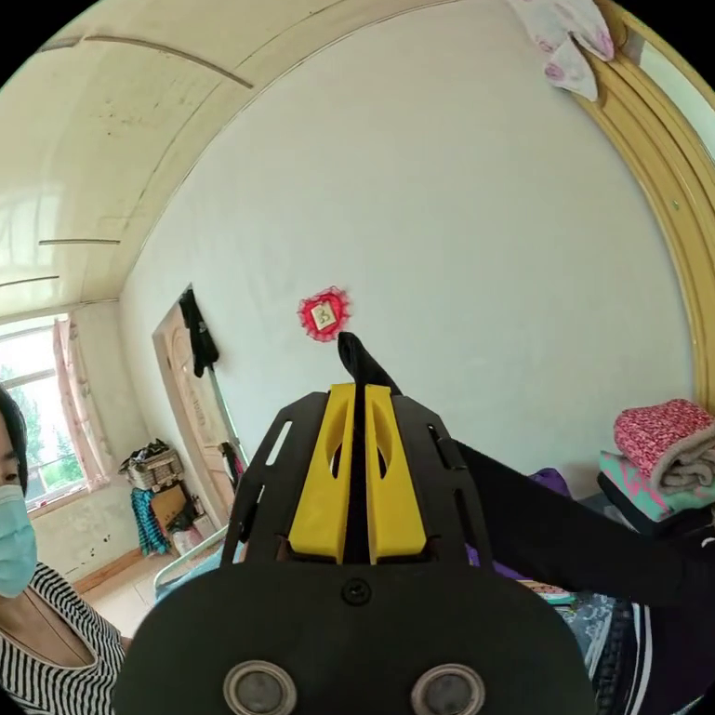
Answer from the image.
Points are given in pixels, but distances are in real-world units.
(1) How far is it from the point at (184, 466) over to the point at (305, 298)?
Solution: 1.86 m
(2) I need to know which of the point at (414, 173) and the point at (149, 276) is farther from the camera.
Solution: the point at (149, 276)
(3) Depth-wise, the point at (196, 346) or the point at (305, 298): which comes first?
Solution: the point at (305, 298)
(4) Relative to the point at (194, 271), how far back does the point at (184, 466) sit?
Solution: 0.47 m
